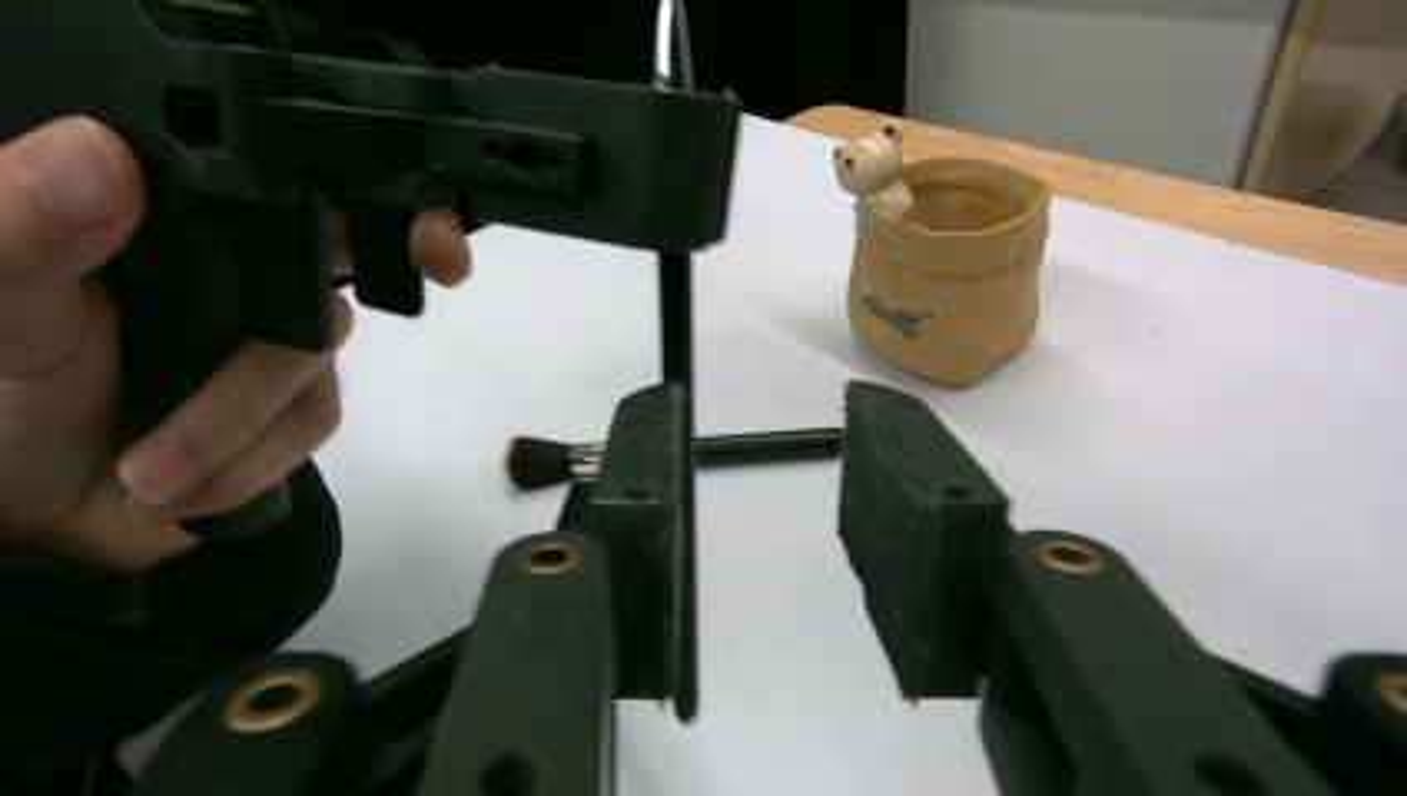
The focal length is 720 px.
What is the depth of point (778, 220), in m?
0.475
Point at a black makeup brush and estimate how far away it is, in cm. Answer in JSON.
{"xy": [549, 462], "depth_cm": 31.4}
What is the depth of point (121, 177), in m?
0.121
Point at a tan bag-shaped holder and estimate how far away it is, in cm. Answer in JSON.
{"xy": [944, 273], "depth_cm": 28.5}
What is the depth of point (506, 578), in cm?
6.6
